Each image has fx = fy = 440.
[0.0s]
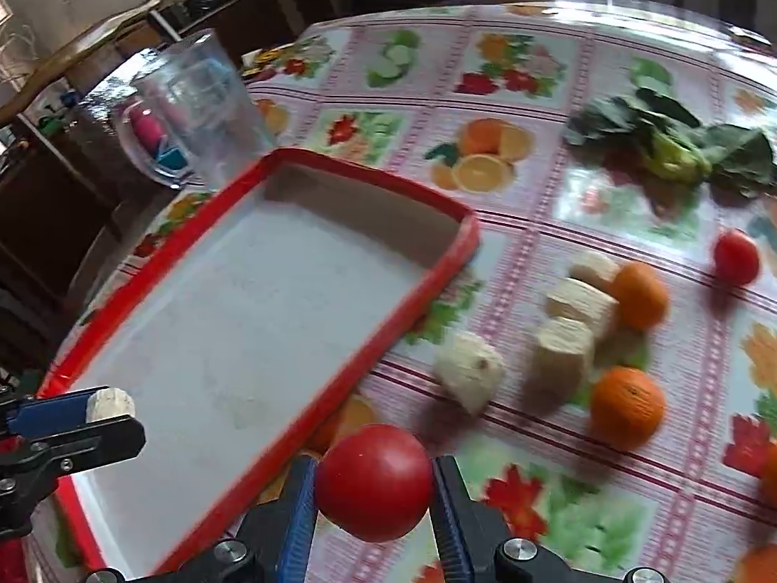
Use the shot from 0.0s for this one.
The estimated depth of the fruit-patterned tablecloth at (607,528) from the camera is 16 cm.
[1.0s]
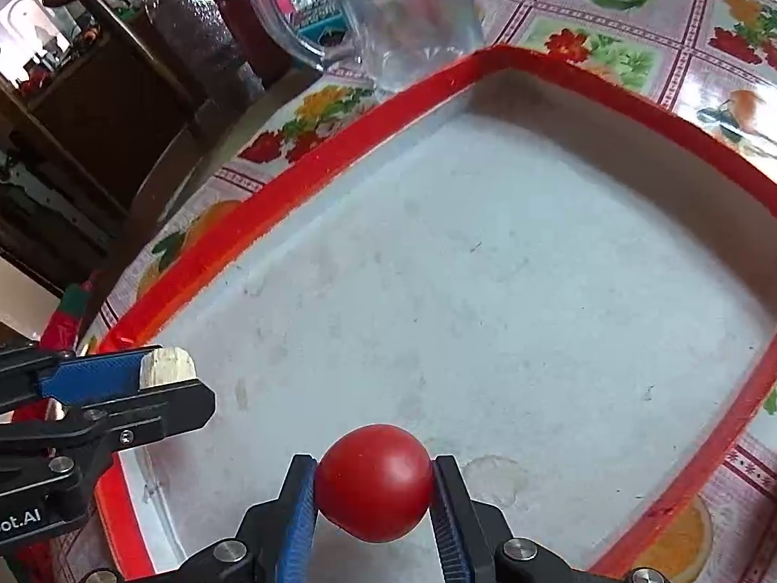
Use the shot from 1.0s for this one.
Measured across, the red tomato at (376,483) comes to 3 cm.
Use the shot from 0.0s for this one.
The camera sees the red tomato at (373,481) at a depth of 10 cm.
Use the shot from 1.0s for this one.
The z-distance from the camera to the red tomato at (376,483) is 10 cm.
